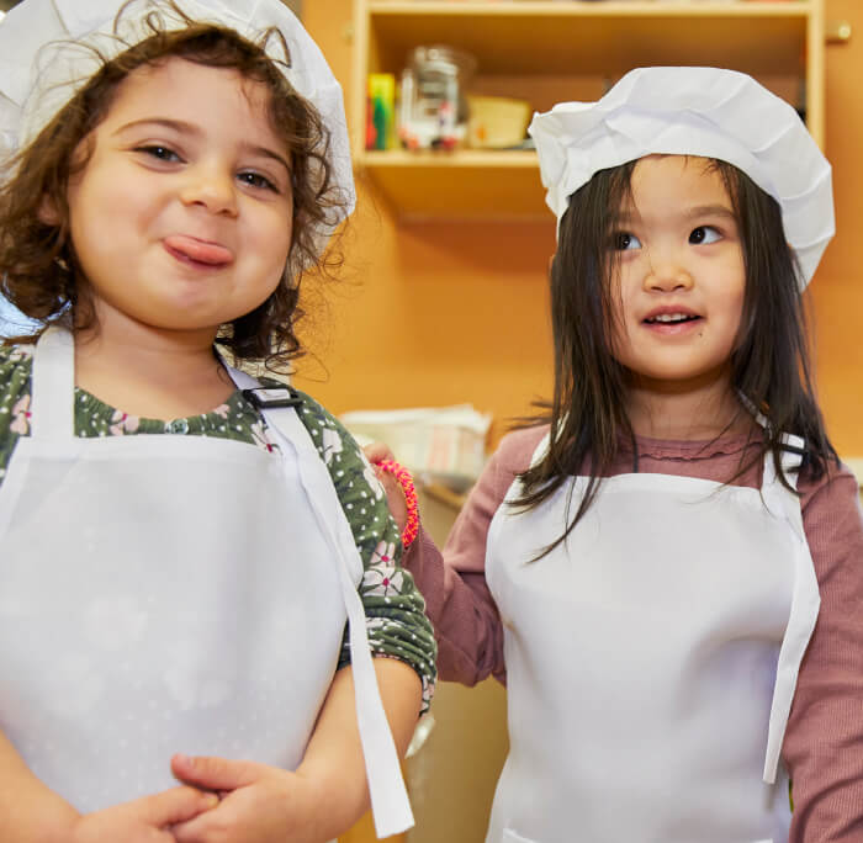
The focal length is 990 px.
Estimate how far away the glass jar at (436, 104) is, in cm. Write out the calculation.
Edge pixels: (432, 46), (431, 150)
True span: about 18.9 cm
Apparent span = sqrt((432 - 431)^2 + (150 - 46)^2) = 104 px
Depth = focal length * true span / apparent span = 990 * 18.9 / 104 = 179.9 cm
